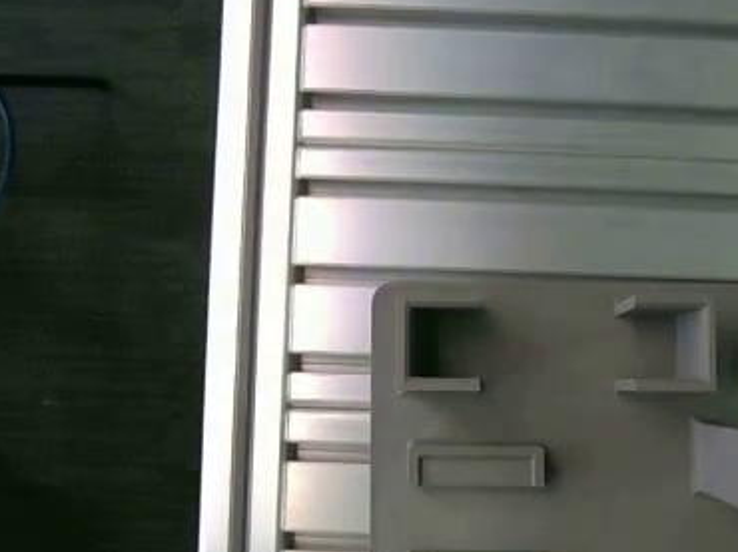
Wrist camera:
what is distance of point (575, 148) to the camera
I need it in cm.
Point (575, 148) sits about 35.6 cm away.
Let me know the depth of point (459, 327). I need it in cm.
That's 34.7 cm.
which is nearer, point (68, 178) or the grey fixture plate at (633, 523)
The grey fixture plate at (633, 523) is closer to the camera.
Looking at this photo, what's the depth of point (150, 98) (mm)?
The depth is 1266 mm.
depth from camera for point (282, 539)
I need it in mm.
The camera is 353 mm from point (282, 539).
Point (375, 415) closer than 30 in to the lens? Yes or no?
Yes.
